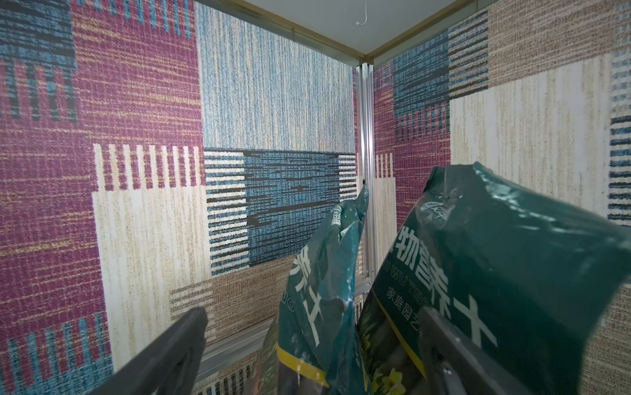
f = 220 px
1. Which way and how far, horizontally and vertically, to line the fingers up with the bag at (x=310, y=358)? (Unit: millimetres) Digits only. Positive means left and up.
[2, -91]
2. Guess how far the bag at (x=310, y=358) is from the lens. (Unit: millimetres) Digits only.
169
